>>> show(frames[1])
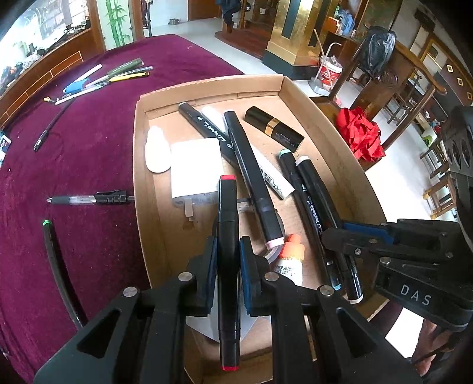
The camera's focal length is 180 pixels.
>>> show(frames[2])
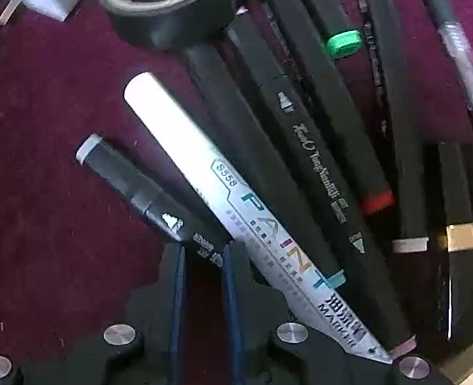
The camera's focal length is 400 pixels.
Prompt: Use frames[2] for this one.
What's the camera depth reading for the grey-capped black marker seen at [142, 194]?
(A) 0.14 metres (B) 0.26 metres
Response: (A) 0.14 metres

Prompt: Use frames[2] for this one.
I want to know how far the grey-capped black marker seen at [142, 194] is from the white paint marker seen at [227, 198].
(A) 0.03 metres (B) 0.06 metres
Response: (A) 0.03 metres

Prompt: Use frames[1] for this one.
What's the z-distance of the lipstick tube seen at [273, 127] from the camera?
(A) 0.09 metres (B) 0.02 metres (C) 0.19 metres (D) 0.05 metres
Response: (C) 0.19 metres

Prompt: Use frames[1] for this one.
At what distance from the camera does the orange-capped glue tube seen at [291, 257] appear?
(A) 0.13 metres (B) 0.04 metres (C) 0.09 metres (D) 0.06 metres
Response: (A) 0.13 metres

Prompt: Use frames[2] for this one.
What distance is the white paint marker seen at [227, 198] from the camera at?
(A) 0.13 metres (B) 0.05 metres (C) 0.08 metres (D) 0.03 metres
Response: (A) 0.13 metres

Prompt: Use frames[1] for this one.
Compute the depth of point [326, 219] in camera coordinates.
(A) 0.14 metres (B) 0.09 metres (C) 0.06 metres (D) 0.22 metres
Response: (A) 0.14 metres

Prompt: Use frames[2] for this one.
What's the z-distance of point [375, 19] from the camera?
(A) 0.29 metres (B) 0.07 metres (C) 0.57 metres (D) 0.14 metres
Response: (D) 0.14 metres

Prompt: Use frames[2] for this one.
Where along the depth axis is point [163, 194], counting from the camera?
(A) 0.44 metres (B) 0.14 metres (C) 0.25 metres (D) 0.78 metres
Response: (B) 0.14 metres

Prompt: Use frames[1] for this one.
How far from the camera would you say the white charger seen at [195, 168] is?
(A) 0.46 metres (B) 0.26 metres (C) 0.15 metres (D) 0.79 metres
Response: (C) 0.15 metres

